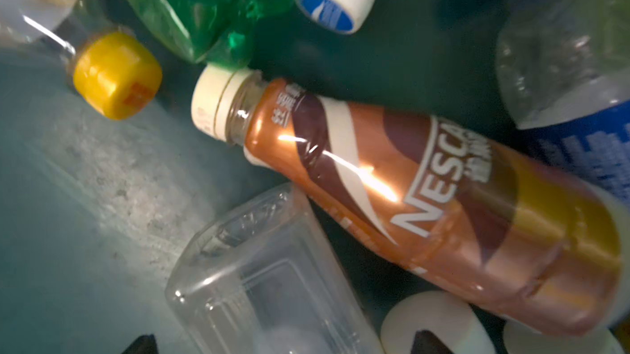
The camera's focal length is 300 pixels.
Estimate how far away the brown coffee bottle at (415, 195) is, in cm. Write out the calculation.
Real span: about 5.4 cm
Endpoints: (387, 259), (450, 120)
Apparent span = sqrt((450 - 387)^2 + (259 - 120)^2) = 153 px
Distance from the camera = focal length * real span / apparent span = 300 * 5.4 / 153 = 10.6 cm
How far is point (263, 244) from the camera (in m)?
0.096
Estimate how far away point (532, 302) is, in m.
0.104
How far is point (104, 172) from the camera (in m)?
0.153
